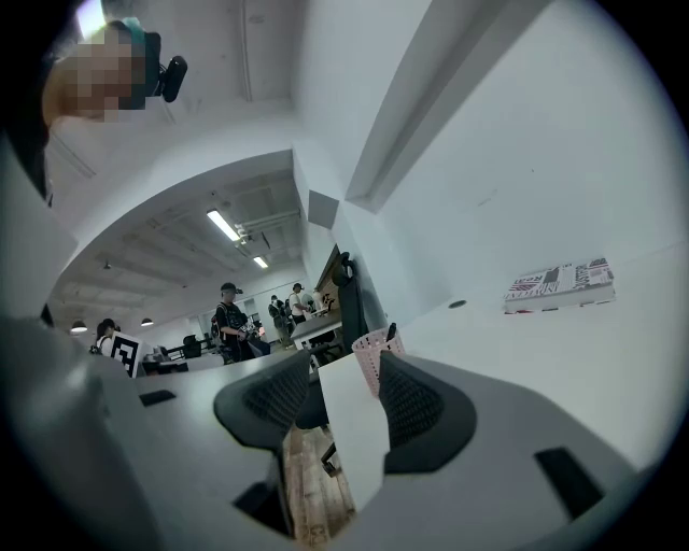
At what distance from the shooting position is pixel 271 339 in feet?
14.257

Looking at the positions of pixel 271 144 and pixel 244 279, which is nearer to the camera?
pixel 271 144

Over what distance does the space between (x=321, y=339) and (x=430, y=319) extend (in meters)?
2.294

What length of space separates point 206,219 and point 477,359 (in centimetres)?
418.6

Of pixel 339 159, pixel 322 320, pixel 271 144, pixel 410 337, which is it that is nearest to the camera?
pixel 410 337

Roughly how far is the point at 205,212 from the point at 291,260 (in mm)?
2755

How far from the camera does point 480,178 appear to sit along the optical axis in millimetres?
365

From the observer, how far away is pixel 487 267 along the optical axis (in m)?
0.451

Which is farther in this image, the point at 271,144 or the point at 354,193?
the point at 271,144

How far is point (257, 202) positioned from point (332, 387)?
349.4 centimetres

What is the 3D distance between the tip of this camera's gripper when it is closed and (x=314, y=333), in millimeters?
1398

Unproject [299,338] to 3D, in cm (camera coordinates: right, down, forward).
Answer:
(-39.2, 57.2, 133.6)

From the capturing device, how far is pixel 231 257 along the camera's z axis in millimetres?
4698

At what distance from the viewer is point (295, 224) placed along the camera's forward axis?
154.45 inches

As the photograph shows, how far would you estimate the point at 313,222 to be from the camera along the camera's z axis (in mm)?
1310

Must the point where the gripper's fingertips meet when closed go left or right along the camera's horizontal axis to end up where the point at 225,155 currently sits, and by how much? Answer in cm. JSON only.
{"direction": "left", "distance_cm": 94.5}

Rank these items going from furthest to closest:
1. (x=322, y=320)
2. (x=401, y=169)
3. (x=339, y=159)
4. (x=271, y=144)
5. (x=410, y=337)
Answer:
1. (x=322, y=320)
2. (x=271, y=144)
3. (x=339, y=159)
4. (x=401, y=169)
5. (x=410, y=337)

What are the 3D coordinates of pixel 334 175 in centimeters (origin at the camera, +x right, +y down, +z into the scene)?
(-6.8, -62.8, 96.0)

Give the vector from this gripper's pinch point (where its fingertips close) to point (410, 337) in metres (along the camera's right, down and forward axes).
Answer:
(0.205, 0.141, 0.344)

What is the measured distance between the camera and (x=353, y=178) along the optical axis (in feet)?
2.536

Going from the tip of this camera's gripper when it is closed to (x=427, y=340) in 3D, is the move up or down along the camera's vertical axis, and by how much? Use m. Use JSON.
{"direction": "down", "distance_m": 0.123}

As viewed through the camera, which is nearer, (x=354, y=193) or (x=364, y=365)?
(x=364, y=365)

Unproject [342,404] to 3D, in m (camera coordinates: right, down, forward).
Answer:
(-0.003, 0.242, 0.253)

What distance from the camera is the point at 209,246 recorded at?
3.664 m

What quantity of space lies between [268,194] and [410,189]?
118.18 inches

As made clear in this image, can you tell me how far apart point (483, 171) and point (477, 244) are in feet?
0.780

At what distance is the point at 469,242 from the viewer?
48.6 cm
